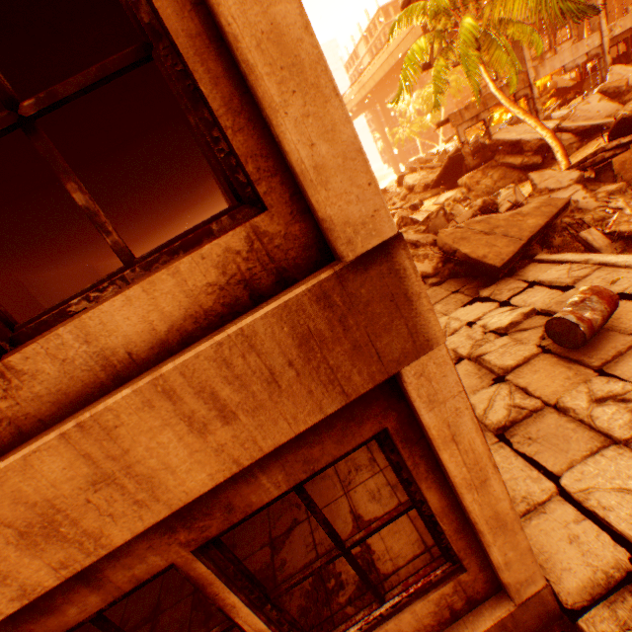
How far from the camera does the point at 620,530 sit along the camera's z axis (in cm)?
283

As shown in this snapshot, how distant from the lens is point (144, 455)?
4.99 ft

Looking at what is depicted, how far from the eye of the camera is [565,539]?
9.80ft

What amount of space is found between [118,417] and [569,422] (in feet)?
15.7

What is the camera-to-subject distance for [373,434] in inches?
79.6

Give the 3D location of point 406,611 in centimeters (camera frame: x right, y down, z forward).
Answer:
(69, 227, 242)

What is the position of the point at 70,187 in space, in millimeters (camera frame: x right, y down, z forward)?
(-1069, -561, 1376)

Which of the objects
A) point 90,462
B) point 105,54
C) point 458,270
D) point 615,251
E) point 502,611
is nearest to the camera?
point 90,462

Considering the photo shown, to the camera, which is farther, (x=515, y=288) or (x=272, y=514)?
(x=515, y=288)

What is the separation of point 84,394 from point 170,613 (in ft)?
13.3

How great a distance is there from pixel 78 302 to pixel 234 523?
5.09 ft

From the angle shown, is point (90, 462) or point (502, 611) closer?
point (90, 462)

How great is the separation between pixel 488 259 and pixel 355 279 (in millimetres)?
7132

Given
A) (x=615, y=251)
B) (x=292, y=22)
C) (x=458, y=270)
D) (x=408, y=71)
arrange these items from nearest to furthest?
(x=292, y=22) < (x=615, y=251) < (x=458, y=270) < (x=408, y=71)

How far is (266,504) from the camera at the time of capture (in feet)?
6.46

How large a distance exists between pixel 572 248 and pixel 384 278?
8.51m

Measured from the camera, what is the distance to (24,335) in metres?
1.45

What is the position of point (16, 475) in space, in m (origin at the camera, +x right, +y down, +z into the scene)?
(-1.34, 0.71, 1.41)

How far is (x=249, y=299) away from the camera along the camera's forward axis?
158cm

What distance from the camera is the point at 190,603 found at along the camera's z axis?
3.84 m

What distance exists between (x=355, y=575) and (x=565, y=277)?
21.2ft

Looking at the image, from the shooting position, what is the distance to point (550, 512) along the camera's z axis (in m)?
3.22

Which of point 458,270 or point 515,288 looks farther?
point 458,270
